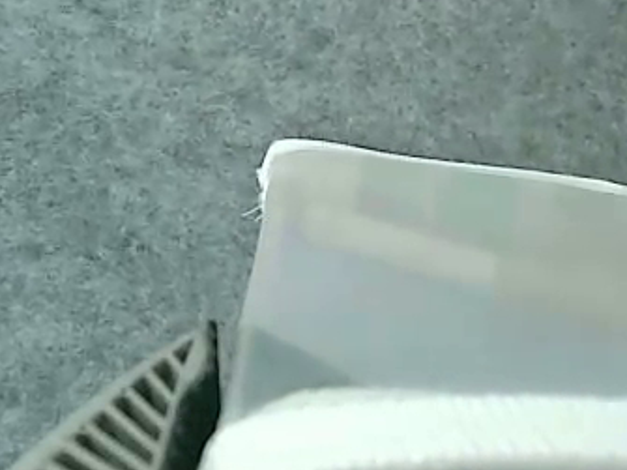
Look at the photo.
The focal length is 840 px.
I want to know how far the point at <347, 341> is from the camera.
a. 20.9 inches
b. 10.9 inches
c. 40.2 inches
Answer: b.
Give me the range from the camera to the point at <272, 90>.
a. 21.7 inches
b. 6.3 inches
c. 3.4 inches
d. 11.7 inches
Answer: d.
Find the depth of the point at <231, 132>.
a. 11.5 inches
b. 4.0 inches
c. 6.8 inches
Answer: a.
